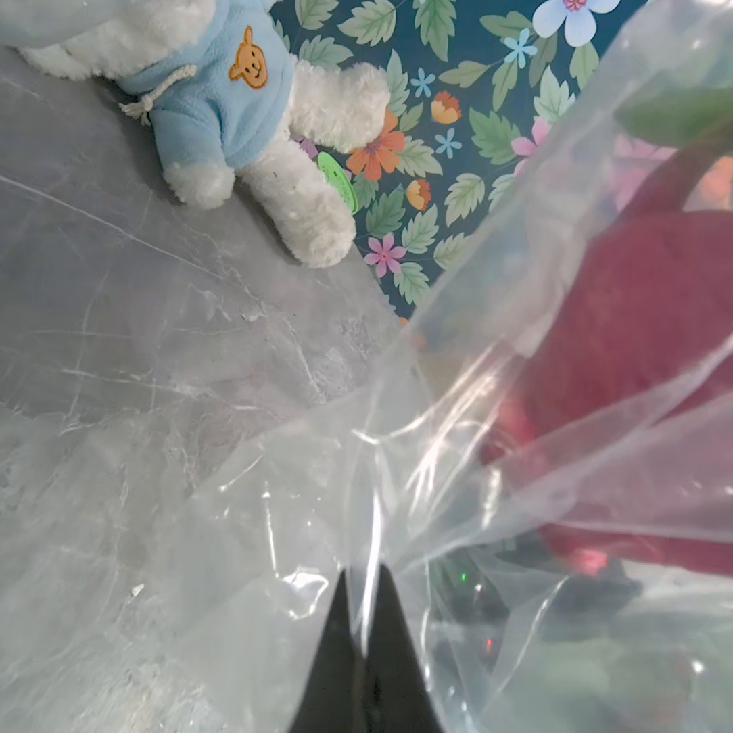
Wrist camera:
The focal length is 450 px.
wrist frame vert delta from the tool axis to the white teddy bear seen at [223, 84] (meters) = 0.089 up
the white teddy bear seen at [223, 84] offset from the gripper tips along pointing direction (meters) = 0.300
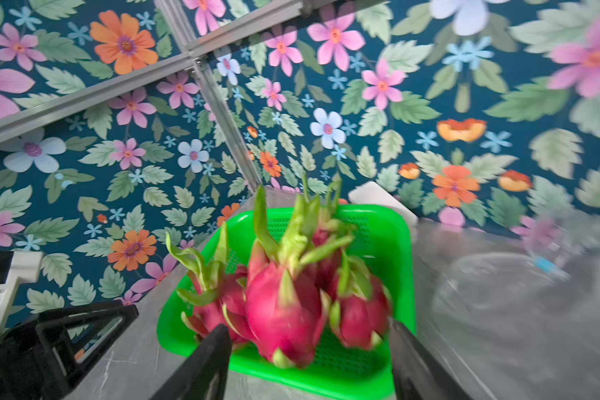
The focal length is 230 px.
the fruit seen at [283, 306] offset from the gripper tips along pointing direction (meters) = 0.101
